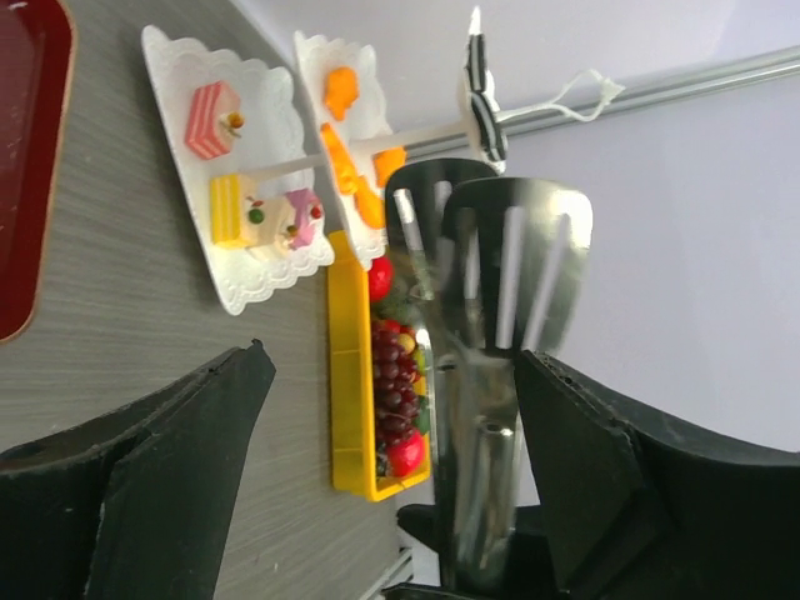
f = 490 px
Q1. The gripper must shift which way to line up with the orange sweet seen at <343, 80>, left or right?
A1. left

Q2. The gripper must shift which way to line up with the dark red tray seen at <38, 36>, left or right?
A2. left

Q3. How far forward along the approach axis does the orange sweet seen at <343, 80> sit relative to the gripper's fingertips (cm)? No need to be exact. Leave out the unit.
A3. 35

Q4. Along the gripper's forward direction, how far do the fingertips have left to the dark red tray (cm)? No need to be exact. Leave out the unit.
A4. 26

